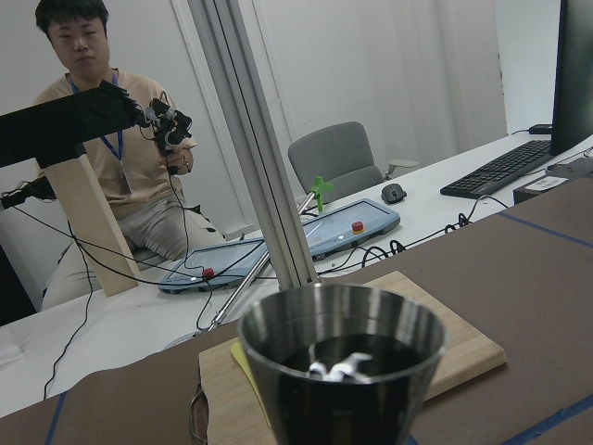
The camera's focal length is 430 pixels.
Input: Compute the norm of the vector from point (381, 59) to point (386, 229). [meters]
Output: 1.91 m
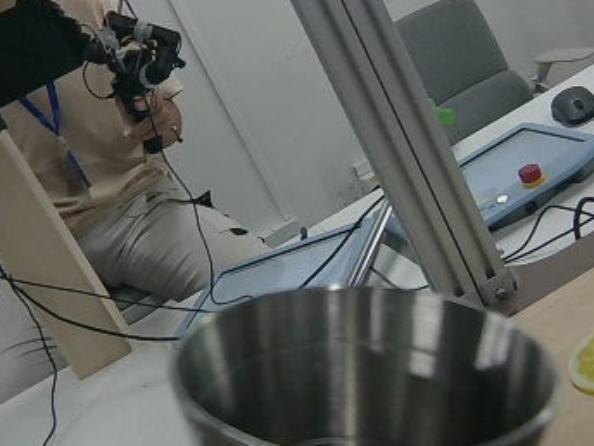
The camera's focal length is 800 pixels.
Input: Compute the norm of the vector from point (555, 37) to point (239, 294). [meters]
Output: 2.06 m
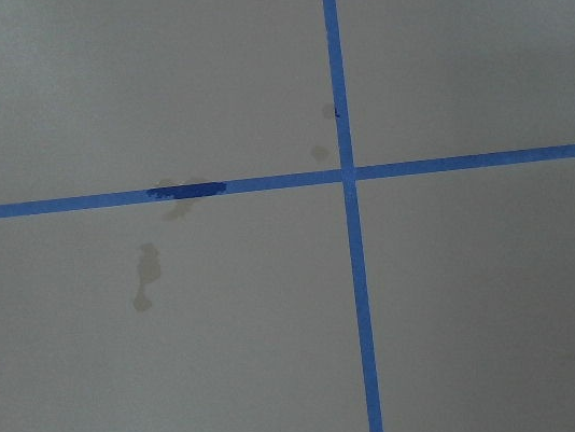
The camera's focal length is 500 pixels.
Input: Compute the norm of the vector from point (167, 56) to point (481, 25). [meters]
Output: 0.24 m
